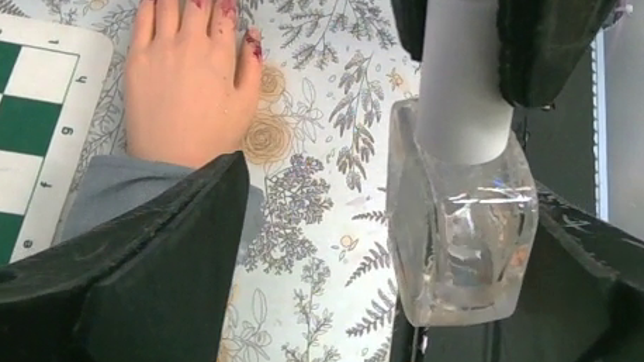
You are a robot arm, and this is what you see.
How far must the arm move sideways so the gripper is aligned with the bottle @ (460, 178)?
18 millimeters to the right, approximately.
Relative to the hand, does the white cap @ (464, 111) fall on the left or right?
My answer: right.
